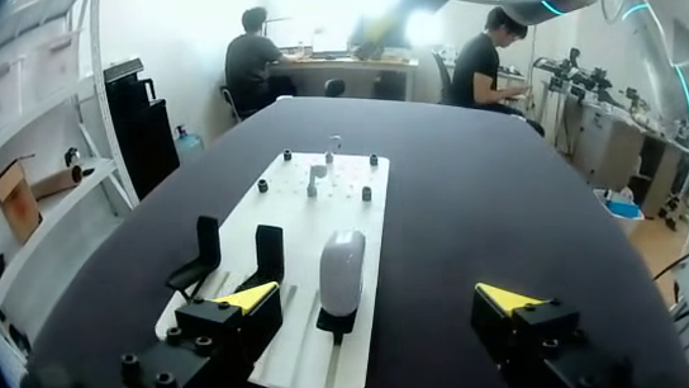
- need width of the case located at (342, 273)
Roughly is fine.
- About 2 centimetres across.
